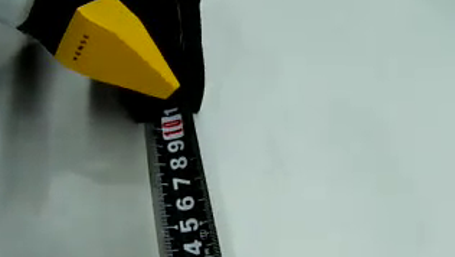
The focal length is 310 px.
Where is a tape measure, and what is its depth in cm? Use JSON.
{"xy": [189, 247], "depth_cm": 11.7}
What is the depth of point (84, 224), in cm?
14.3
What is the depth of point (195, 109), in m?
0.16
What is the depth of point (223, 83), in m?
0.17
